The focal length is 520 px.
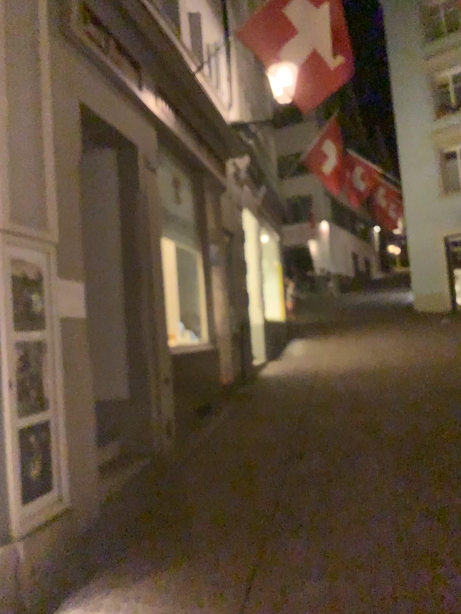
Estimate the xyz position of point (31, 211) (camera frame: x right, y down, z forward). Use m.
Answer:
(-1.14, -0.55, 2.99)

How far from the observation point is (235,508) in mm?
3789

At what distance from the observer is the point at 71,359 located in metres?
3.41

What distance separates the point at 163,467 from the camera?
4.68 metres

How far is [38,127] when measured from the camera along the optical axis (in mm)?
3123

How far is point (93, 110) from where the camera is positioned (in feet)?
14.6

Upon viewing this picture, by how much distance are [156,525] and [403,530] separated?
1.62 meters

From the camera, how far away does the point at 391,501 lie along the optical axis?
12.0ft

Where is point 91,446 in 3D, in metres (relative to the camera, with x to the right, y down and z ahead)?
(-1.02, 1.02, 3.82)

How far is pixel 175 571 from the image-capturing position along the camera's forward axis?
9.84 ft

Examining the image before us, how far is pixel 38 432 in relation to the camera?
9.81 feet

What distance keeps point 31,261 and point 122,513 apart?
1.94 metres

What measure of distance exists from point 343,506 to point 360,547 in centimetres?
56

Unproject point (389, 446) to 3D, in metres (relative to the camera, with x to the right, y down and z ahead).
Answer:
(1.44, 1.27, 4.76)

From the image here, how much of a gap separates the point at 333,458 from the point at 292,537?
145cm

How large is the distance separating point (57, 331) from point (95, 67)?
8.47 ft

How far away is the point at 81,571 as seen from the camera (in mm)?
3032

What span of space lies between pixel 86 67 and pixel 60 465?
3133 mm
